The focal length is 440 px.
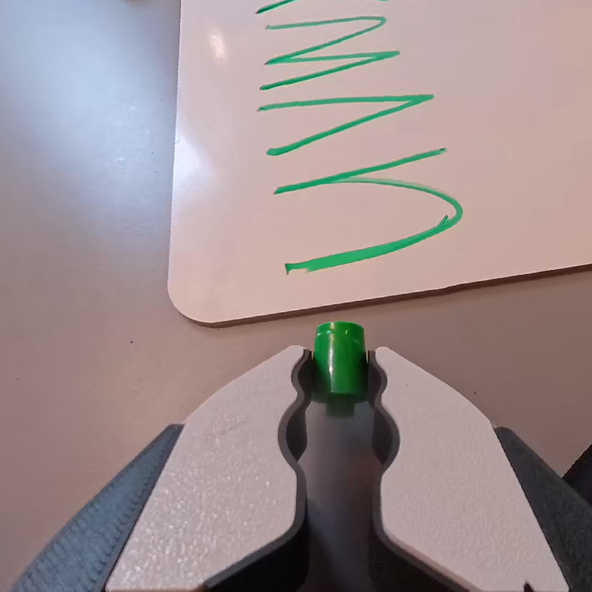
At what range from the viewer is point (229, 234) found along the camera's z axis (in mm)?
198

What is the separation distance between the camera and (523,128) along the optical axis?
0.197 m

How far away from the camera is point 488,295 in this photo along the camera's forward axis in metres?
0.159

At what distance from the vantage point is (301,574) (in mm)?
69

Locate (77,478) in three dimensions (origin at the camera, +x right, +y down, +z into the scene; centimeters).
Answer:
(-7.7, 6.6, 15.4)

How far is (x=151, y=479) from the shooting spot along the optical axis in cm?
7.9

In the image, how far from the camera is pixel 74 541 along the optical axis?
0.067 m

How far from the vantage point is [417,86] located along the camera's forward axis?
0.223 meters

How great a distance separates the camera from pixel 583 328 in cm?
14.5

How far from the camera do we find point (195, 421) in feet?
0.311
